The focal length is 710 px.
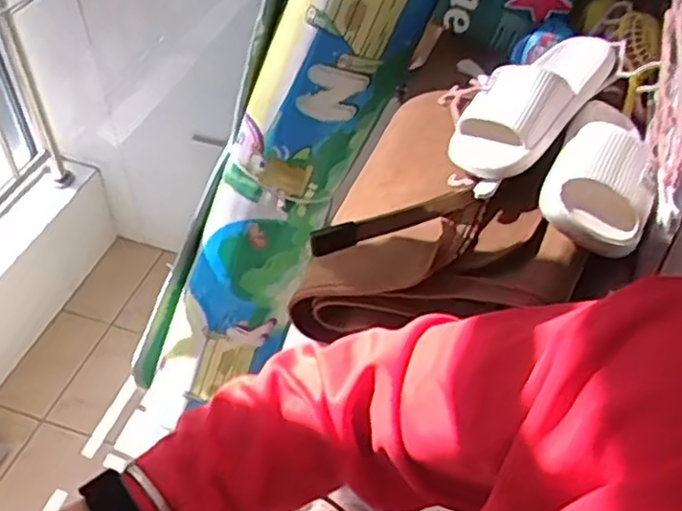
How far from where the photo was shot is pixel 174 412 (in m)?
1.44

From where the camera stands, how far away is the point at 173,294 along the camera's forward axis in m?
1.39

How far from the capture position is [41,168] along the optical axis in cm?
169.4

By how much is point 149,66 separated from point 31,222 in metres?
0.64

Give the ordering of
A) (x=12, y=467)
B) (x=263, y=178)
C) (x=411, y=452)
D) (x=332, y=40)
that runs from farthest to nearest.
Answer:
(x=12, y=467)
(x=263, y=178)
(x=332, y=40)
(x=411, y=452)

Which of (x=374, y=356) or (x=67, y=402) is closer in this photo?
(x=374, y=356)

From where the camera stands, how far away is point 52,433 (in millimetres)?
1556

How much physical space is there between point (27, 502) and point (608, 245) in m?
1.32

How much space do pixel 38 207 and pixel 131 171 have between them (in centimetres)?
23.3

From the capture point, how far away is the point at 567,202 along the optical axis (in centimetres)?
67.4

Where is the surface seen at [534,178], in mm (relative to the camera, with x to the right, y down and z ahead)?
(210, -83, 764)

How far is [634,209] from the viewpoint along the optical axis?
2.182 ft

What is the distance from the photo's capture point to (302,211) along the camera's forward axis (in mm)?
1142

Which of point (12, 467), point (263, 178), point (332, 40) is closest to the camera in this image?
point (332, 40)

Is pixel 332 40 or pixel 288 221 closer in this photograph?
pixel 332 40

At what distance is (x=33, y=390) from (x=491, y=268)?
4.249 feet

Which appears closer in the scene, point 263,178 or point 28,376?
point 263,178

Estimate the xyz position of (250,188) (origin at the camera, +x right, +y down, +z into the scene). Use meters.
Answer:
(-0.143, -0.106, 1.114)

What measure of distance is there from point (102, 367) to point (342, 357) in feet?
4.61

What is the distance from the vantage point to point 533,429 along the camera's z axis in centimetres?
28.6

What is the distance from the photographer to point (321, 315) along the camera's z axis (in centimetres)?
78.7

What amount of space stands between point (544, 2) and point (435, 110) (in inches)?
8.09

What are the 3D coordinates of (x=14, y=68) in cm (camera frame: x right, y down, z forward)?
(-71.6, -41.1, 155.2)
